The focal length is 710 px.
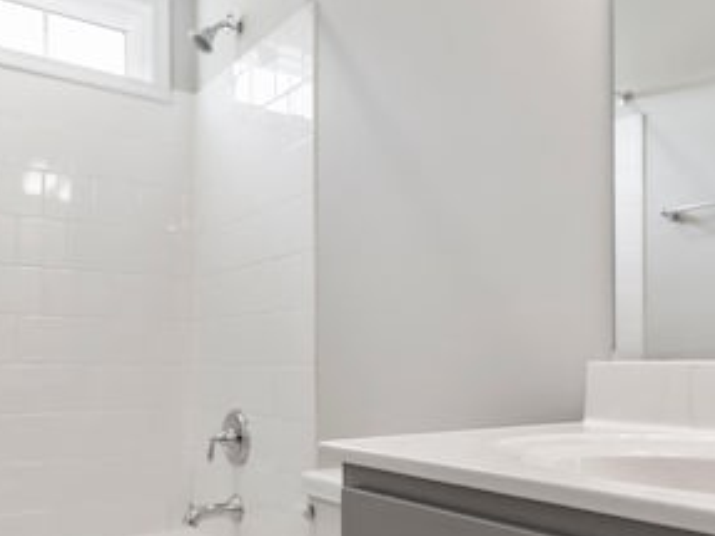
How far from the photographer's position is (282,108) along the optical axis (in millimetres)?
2164

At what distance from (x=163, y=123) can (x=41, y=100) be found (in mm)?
412

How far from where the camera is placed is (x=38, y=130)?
93.3 inches

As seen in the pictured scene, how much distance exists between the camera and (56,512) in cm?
224

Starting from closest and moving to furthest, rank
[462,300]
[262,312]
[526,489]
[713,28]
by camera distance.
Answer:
[526,489] < [713,28] < [462,300] < [262,312]

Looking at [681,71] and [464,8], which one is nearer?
[681,71]

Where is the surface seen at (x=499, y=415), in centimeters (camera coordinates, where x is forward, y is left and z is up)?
(142, -29, -30)

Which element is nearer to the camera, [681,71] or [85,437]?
[681,71]

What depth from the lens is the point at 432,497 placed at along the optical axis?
2.63ft

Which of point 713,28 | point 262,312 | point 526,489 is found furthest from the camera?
point 262,312

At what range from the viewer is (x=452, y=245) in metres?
1.58

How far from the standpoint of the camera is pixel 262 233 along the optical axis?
7.28 feet

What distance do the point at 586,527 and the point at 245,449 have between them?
5.59 feet

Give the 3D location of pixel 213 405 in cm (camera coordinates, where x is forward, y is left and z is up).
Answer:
(243, 51, -48)

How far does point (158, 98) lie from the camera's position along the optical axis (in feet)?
8.61

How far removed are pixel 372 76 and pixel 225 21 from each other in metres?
0.78

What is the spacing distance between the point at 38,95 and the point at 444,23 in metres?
1.42

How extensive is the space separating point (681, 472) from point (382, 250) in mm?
984

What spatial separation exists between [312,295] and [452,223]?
53 cm

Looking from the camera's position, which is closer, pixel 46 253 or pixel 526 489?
pixel 526 489

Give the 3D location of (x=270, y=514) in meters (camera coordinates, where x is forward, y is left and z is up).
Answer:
(2.05, 0.26, -0.74)

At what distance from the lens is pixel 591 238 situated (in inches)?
53.0

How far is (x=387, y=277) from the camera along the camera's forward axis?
173 cm
